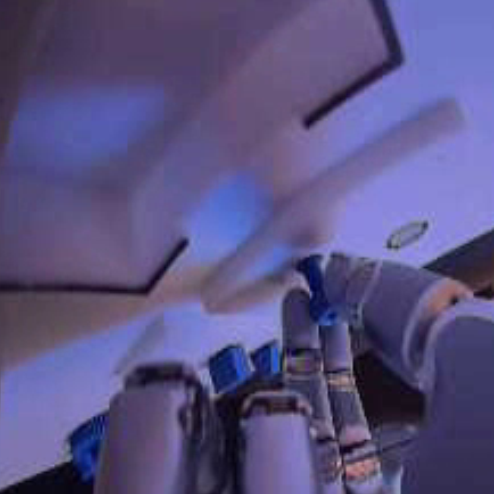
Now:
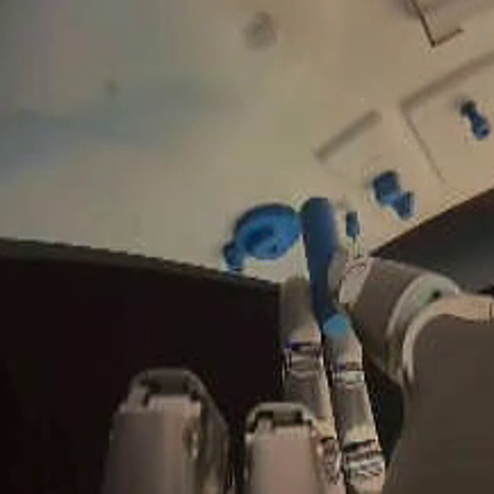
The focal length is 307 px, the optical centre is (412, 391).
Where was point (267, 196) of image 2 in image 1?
[91, 417]
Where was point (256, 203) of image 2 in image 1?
[83, 425]
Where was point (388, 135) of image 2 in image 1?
[199, 328]
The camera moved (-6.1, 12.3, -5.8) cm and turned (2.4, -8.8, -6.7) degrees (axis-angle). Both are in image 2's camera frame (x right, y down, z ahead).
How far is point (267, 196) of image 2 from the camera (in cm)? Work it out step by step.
Same point in image 1: (91, 417)
Lens distortion: too large to triangulate
Depth: about 21.4 cm
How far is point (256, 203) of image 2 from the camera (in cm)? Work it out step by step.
Same point in image 1: (83, 425)
Lens distortion: too large to triangulate
Depth: about 21.5 cm
